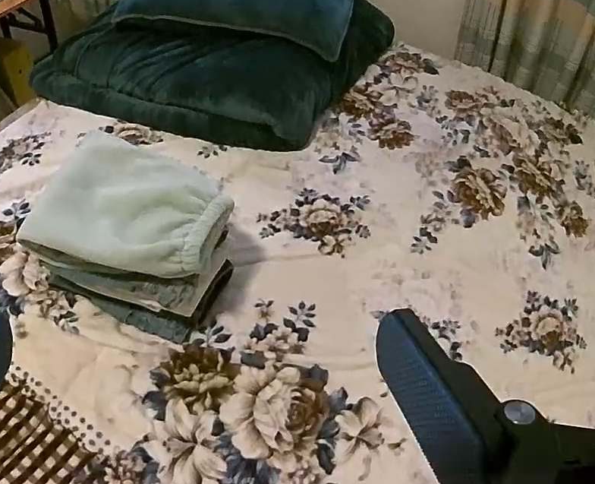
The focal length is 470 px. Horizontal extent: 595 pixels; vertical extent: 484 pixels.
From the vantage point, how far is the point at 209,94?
109.3 centimetres

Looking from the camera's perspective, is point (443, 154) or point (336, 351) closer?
point (336, 351)

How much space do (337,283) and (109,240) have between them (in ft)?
1.500

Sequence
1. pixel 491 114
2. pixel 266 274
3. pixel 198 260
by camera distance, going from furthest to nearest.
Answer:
1. pixel 491 114
2. pixel 266 274
3. pixel 198 260

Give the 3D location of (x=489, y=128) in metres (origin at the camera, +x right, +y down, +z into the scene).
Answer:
(0.582, -0.309, 1.262)

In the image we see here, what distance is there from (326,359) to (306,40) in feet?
2.545

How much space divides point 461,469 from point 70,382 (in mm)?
773

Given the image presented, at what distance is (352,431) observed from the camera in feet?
2.395

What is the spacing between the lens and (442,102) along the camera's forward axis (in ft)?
4.314

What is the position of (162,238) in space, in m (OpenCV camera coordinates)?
(-0.200, -0.003, 0.668)

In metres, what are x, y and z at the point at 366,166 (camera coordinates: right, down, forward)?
(0.175, -0.182, 1.132)

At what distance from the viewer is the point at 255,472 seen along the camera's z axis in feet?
2.197

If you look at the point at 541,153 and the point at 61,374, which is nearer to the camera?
the point at 61,374

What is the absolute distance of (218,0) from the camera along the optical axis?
3.686ft

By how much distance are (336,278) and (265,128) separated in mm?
417

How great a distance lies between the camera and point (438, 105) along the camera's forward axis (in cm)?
131.0

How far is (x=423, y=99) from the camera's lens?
4.319 feet

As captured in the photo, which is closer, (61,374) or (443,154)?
(61,374)

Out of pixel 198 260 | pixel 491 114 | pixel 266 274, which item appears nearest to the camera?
pixel 198 260

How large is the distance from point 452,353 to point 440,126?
0.675 metres

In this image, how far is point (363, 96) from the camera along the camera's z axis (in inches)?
51.36

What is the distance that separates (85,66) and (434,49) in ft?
4.358

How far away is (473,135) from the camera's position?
1.234 meters
